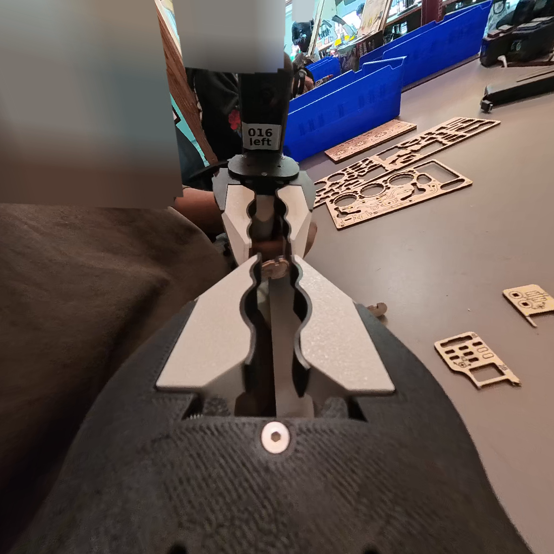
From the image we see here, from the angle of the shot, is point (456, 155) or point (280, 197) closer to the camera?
point (280, 197)

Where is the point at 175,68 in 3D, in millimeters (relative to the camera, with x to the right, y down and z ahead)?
(-594, -1224, 1364)

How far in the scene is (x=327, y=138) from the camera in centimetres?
55.4

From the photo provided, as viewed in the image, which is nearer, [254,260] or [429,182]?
[254,260]

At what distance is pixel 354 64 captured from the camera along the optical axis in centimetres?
87.9

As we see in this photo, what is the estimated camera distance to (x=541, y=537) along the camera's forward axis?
0.335ft

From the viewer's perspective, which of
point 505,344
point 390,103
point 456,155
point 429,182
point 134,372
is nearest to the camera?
point 134,372

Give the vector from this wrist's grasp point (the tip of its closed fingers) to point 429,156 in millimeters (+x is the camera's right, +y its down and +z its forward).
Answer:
(240, -176, 214)

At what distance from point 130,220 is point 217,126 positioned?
3.317 feet

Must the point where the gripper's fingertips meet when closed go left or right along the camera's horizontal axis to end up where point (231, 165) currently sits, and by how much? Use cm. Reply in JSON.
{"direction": "left", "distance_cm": 4.5}

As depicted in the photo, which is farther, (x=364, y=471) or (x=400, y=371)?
(x=400, y=371)

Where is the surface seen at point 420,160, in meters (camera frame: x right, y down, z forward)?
(0.228, -0.184, 0.368)

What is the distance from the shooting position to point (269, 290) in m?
0.293

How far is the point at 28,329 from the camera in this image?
134 millimetres

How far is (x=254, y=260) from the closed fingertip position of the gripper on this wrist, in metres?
0.032

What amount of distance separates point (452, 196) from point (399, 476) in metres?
0.331

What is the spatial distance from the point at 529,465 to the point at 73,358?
261mm

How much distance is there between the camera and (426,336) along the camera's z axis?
0.180 meters

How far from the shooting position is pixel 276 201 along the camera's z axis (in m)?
0.212

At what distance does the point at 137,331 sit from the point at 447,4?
133.47 inches

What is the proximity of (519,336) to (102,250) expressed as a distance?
1.071 ft

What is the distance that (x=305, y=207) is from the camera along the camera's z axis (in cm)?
20.1

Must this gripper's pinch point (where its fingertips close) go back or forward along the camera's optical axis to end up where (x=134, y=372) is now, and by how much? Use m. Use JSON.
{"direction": "back", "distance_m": 0.086}

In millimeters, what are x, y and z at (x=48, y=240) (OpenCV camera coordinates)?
(-166, -26, 169)

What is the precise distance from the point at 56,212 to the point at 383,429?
25.8cm

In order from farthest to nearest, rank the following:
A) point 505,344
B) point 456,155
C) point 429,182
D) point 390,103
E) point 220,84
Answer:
1. point 220,84
2. point 390,103
3. point 456,155
4. point 429,182
5. point 505,344

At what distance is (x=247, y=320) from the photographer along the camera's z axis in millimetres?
88
